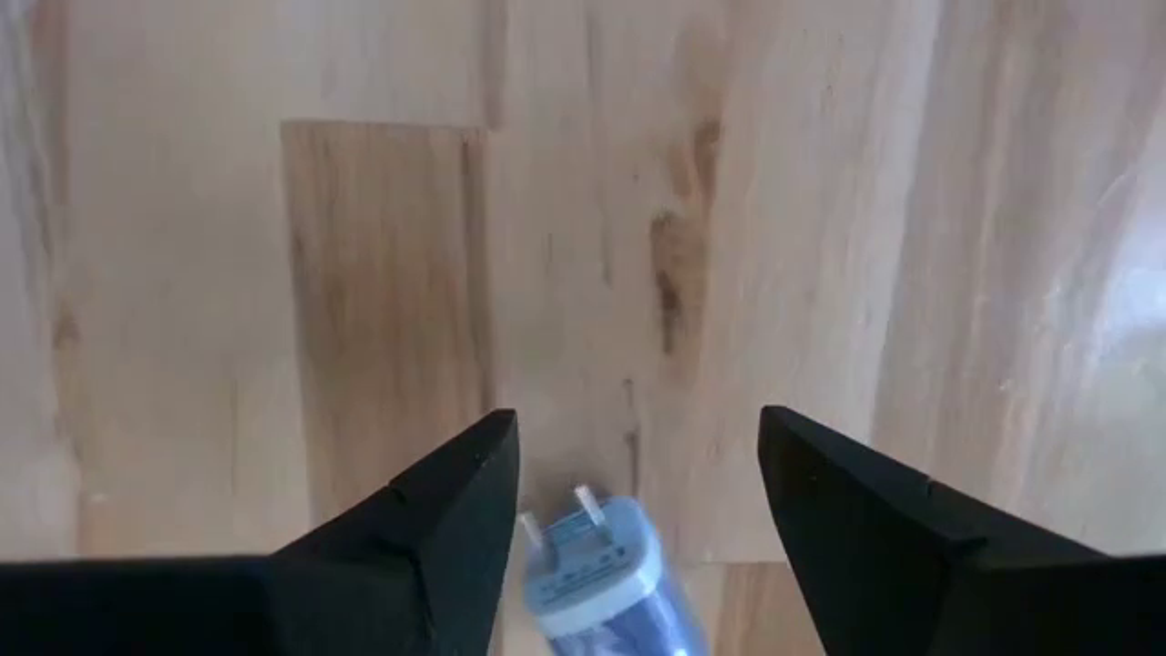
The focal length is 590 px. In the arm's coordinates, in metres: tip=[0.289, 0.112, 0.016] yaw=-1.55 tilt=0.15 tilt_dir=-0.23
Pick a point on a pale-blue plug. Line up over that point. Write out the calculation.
Pale-blue plug: at (602, 582)
Going straight down, the gripper lands at: (635, 390)
Offset right in the image: about -0.009 m
Offset up in the image: about -0.030 m
Image right, in the arm's axes = (cos(yaw), sin(yaw)) = (cos(-1.55), sin(-1.55)) = (0.021, -1.000)
Image up, in the arm's axes = (-sin(yaw), cos(yaw)) = (1.000, 0.021)
Move = offset right * image right + offset up * image up = -0.009 * (0.021, -1.000) + (-0.030) * (1.000, 0.021) = (-0.030, 0.008) m
Target = tip + move = (0.289, 0.112) + (-0.030, 0.008) = (0.259, 0.120) m
Distance to move = sqrt((-0.030)^2 + 0.008^2) = 0.031 m
Lined up before moving (within 0.02 m)? 0.031 >= 0.02, so no
